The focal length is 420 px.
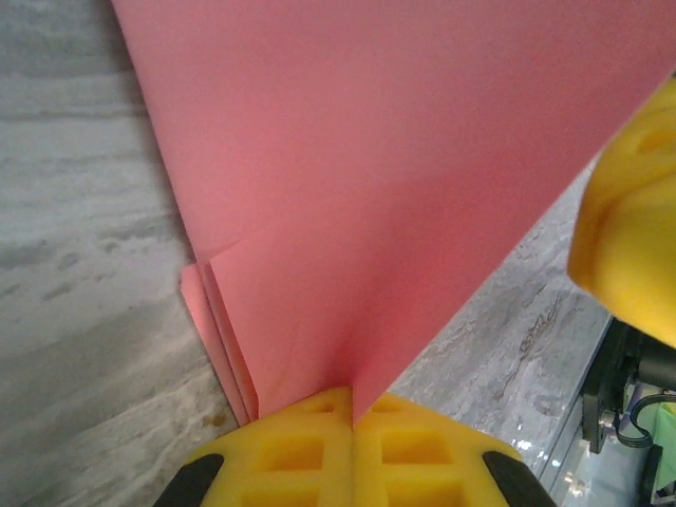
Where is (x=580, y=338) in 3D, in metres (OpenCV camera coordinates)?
(0.146, 0.052, 0.253)

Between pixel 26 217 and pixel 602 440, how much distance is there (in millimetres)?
368

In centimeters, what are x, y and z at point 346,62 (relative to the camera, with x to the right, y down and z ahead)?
(0.1, -3.1, 6.6)

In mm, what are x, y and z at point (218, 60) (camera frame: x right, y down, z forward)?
(-18, -28, 59)

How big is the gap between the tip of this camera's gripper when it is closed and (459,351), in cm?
5.8

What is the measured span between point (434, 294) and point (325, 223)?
0.02 metres

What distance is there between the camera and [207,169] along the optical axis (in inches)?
2.48

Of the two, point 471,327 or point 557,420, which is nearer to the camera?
point 471,327

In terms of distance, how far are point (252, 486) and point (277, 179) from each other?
46 mm

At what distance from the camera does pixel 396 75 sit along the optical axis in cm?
6.8

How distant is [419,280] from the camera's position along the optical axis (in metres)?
0.08

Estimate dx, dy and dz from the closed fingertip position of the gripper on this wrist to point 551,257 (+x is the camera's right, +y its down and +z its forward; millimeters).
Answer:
(97, -34, 100)

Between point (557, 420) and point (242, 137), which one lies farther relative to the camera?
point (557, 420)

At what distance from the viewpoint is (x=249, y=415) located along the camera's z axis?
77 millimetres

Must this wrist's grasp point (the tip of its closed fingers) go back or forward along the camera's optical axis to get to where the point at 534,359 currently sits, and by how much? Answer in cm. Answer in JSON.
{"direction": "forward", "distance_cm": 10.2}

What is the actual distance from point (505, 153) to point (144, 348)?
6.4 centimetres

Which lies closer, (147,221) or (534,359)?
(147,221)

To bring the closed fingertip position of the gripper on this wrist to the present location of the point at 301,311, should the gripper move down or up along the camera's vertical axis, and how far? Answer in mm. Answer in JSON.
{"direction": "up", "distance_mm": 24}

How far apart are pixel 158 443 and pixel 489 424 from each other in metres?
0.14

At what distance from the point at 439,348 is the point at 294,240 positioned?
0.07 m

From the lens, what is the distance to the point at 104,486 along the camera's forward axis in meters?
0.06

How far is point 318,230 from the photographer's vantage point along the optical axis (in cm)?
7.4

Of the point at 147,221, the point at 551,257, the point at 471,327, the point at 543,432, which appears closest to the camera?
the point at 147,221

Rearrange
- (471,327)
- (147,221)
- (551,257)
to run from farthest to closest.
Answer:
1. (551,257)
2. (471,327)
3. (147,221)

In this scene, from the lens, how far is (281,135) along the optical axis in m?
0.07

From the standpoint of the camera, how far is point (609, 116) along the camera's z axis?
6.1cm

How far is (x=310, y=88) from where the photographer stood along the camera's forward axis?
0.07m
